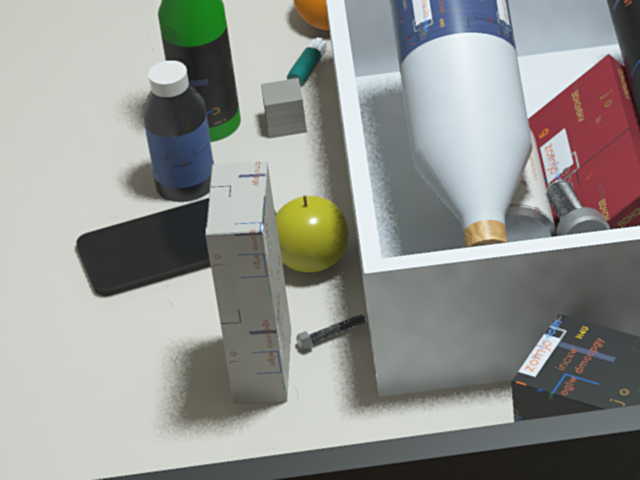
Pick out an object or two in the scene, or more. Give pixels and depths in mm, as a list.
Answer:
- box (249, 281): 1889 mm
- plug (307, 61): 2259 mm

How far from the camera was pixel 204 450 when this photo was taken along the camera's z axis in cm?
193.3

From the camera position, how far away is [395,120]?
2202 mm

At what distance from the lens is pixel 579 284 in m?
1.903

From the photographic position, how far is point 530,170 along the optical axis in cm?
201.2

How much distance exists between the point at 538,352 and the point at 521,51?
434 mm

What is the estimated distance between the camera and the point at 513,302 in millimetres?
1909

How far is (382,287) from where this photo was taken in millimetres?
1891

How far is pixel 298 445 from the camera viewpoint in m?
1.928

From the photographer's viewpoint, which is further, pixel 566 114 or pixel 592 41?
pixel 592 41

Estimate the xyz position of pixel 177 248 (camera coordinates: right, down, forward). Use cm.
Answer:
(-11.1, 0.7, 209.7)

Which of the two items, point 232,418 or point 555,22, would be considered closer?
point 232,418

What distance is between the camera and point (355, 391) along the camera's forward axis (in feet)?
6.447

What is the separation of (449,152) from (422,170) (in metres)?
0.034

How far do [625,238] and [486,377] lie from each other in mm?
155

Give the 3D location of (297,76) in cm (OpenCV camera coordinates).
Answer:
(-1.9, -13.7, 224.8)

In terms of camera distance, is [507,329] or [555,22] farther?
[555,22]

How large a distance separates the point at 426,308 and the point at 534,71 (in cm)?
39.2
